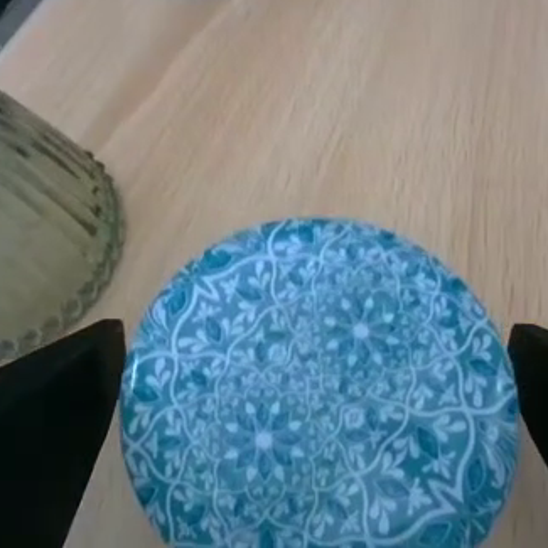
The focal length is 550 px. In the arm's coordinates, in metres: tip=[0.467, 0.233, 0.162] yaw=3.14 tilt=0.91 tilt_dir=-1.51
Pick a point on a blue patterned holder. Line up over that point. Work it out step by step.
Blue patterned holder: at (319, 407)
Going straight down, the gripper lands at: (313, 345)
Gap right in the image ≈ 0.000 m
Gap up in the image ≈ -0.019 m
Image right, in the arm's axes = (cos(yaw), sin(yaw)) = (cos(3.14), sin(3.14)) = (-1.000, 0.002)
Image up, in the arm's axes = (-sin(yaw), cos(yaw)) = (-0.002, -1.000)
Move = gap right · image right + gap up · image up = 0.000 · (-1.000, 0.002) + (-0.019) · (-0.002, -1.000) = (0.000, 0.019) m
Target = tip + move = (0.467, 0.233) + (0.000, 0.019) = (0.467, 0.252) m
Length of the move = √(0.000² + 0.019²) = 0.019 m
Already lined up (within 0.02 m)? 0.019 < 0.02, so yes
